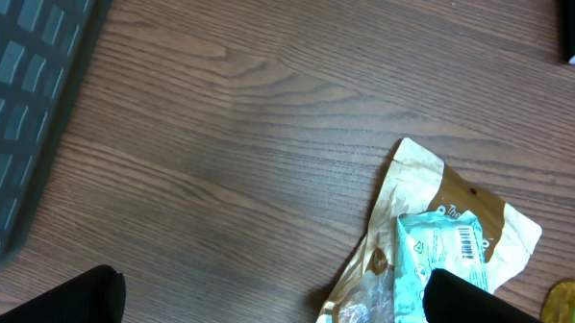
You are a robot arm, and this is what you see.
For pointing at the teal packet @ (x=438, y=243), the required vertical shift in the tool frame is down.
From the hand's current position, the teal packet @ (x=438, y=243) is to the right.
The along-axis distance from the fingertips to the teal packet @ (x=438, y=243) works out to 119 mm.
